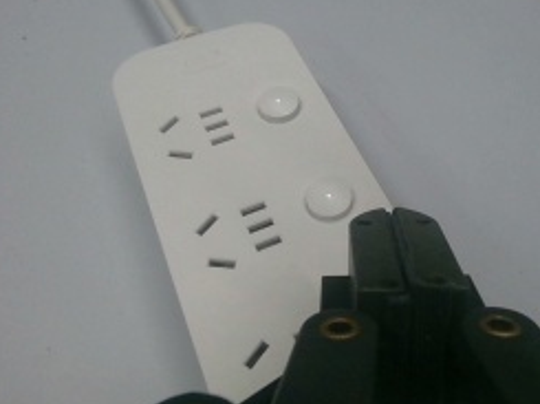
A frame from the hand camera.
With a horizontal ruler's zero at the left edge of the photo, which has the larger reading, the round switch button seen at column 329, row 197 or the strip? the round switch button
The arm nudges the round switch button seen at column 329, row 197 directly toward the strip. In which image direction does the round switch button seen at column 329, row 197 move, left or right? left
